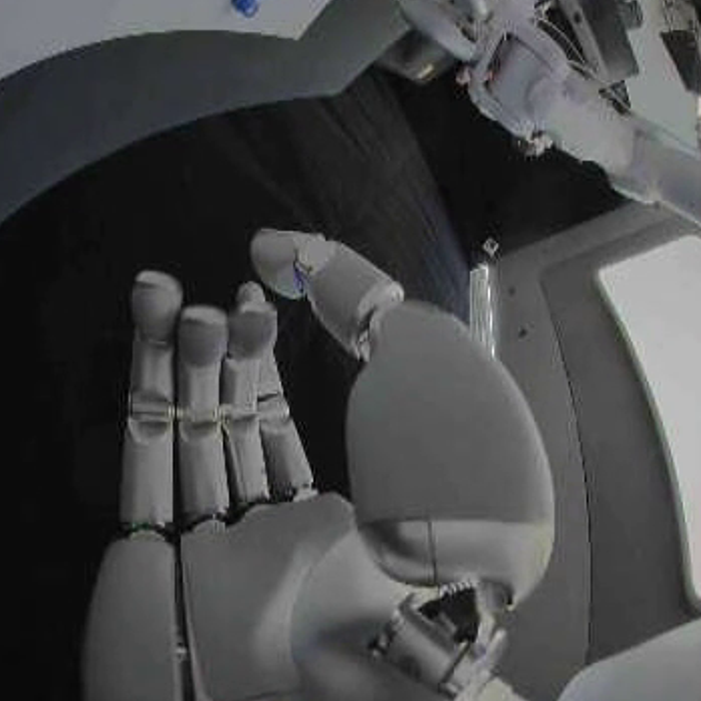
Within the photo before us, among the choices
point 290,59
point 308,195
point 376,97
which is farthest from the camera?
point 376,97

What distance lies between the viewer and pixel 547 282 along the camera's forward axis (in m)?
2.543

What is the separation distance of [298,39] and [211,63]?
15.3 cm

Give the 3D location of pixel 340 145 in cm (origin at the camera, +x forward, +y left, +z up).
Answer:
(122.6, 3.3, 83.4)

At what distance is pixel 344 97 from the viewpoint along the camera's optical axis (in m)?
1.336

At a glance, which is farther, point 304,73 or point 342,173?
point 342,173

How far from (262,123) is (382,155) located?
3.479 feet

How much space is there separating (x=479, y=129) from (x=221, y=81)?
307.3 centimetres

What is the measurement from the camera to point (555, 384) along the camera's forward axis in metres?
2.003

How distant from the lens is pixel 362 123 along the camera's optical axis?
1472 millimetres

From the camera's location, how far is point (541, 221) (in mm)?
2781

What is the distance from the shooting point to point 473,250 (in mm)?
3242

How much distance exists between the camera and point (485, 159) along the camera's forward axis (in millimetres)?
2558

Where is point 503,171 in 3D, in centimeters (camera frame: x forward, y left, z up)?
(258.4, -178.5, 159.4)

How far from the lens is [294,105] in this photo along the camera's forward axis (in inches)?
38.00

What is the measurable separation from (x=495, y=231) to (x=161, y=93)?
3.624 metres

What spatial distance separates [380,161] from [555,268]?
7.658 feet

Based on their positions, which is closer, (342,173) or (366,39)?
(366,39)

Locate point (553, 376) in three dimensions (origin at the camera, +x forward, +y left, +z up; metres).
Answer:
(2.049, -1.809, -0.193)

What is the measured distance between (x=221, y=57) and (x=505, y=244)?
12.033 feet

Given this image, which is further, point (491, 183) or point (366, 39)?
point (491, 183)

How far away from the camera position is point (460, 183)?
9.198ft

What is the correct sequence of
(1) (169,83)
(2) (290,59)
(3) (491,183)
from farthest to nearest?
(3) (491,183)
(2) (290,59)
(1) (169,83)
